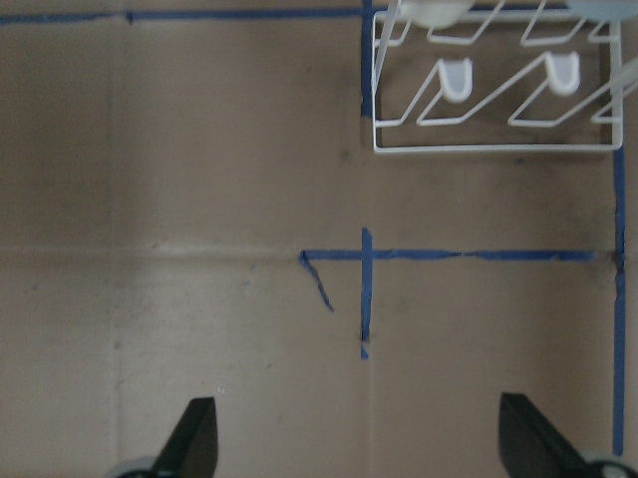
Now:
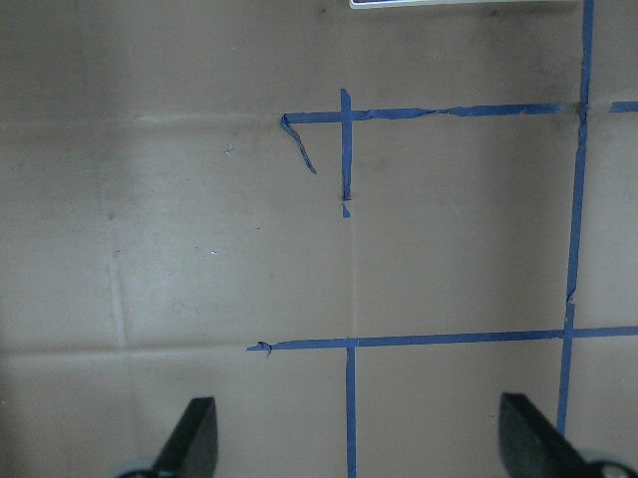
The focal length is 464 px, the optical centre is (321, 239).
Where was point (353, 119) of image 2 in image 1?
[374, 257]
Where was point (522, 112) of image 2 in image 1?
[553, 258]
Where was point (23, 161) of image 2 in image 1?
[38, 285]
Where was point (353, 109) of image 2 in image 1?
[374, 248]
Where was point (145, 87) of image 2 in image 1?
[166, 218]
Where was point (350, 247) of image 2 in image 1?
[367, 392]
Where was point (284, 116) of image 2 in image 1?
[303, 252]
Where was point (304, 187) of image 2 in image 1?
[320, 325]
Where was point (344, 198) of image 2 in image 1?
[362, 338]
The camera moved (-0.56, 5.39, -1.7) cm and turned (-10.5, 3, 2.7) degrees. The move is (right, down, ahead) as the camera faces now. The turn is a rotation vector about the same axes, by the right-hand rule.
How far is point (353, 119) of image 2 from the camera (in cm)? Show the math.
In image 1: (374, 257)
Lens distortion: small
Without the rotation = (374, 257) rotated by (10.5, -3, -2.7) degrees = (349, 170)
Shift in y = 170 - 119 = 51 px
Pixels from centre = 170 - 239 = -69 px
Depth = (focal length × move down - pixels from centre × move ahead) / shift = (464 × 5.39 - (-69) × (-1.7)) / 51 = (2500.96 - 117.3) / 51 = 2383.66 / 51 = 46.7 cm
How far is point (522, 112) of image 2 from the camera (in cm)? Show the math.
In image 1: (553, 258)
Lens distortion: small
Without the rotation = (553, 258) rotated by (10.5, -3, -2.7) degrees = (524, 163)
Shift in y = 163 - 112 = 51 px
Pixels from centre = 163 - 239 = -76 px
Depth = (focal length × move down - pixels from centre × move ahead) / shift = (464 × 5.39 - (-76) × (-1.7)) / 51 = (2500.96 - 129.2) / 51 = 2371.76 / 51 = 46.5 cm
